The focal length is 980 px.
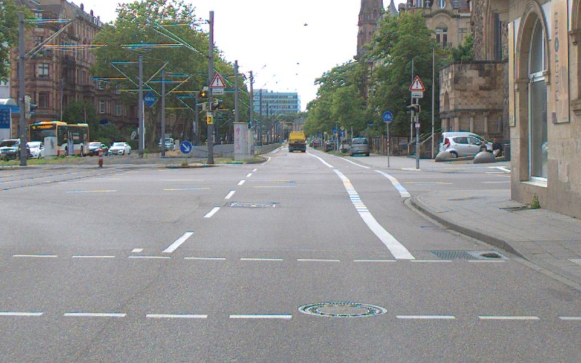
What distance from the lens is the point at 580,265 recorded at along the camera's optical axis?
11571 millimetres

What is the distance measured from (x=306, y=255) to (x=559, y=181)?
7.20 m

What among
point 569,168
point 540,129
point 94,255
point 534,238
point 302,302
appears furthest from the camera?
point 540,129

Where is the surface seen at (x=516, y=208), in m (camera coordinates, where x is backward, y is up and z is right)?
(-19.33, -0.52, 4.48)

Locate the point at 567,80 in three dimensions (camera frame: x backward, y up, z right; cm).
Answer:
(-1723, 173, 494)

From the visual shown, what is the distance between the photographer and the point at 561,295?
927 centimetres

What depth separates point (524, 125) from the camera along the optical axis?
68.8ft

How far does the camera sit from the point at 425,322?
7.95 meters

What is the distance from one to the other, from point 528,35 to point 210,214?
764 centimetres

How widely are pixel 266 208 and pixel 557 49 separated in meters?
7.34

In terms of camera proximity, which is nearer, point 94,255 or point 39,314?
point 39,314

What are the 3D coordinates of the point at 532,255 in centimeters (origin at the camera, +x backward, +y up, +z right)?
(-1246, -90, 310)

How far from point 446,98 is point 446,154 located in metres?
15.2

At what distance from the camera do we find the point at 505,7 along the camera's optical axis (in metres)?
22.0

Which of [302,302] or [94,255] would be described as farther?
[94,255]

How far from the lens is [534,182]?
20471 mm

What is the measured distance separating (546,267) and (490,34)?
6874 cm

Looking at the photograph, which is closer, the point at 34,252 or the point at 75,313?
the point at 75,313

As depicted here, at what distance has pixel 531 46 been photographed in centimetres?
2067

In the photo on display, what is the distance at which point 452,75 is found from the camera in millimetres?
71772

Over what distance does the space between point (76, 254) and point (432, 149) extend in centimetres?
5894

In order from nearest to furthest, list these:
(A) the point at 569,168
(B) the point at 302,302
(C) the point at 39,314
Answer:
1. (C) the point at 39,314
2. (B) the point at 302,302
3. (A) the point at 569,168

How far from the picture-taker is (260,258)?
12.3m
